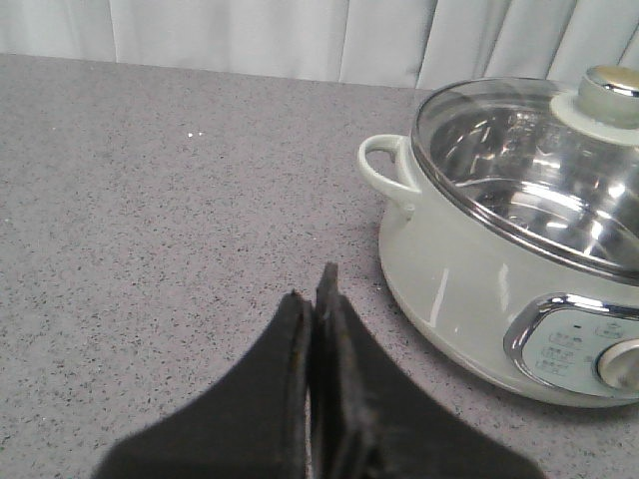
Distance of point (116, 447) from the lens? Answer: I'd say 5.6 cm.
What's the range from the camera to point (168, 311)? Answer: It's roughly 37.1 cm from the lens.
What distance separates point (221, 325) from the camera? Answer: 36.6 cm from the camera.
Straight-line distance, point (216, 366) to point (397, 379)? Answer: Looks like 28.1 cm.
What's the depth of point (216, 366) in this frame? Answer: I'd estimate 33.9 cm.
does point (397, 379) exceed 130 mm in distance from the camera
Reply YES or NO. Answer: NO
